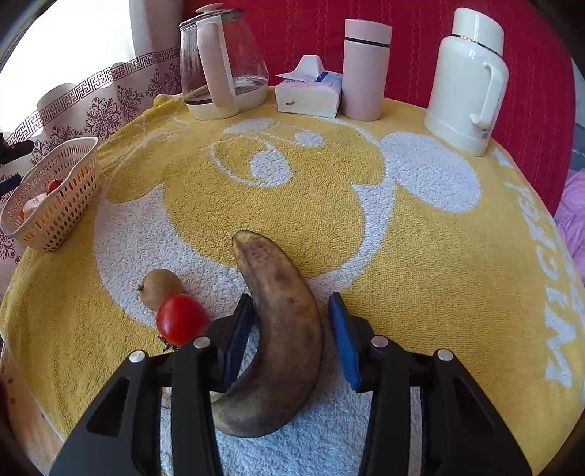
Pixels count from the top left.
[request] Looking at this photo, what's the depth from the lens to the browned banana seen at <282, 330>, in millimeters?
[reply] 96 mm
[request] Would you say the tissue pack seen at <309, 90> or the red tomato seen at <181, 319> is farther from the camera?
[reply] the tissue pack
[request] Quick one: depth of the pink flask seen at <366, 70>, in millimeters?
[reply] 223 mm
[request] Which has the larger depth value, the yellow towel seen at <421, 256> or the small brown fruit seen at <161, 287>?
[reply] the yellow towel
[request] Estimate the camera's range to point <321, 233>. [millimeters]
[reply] 156 mm
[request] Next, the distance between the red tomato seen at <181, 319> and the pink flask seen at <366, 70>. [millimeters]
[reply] 334 mm
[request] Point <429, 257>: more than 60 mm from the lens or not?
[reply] yes
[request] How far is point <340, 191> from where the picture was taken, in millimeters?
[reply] 182 mm
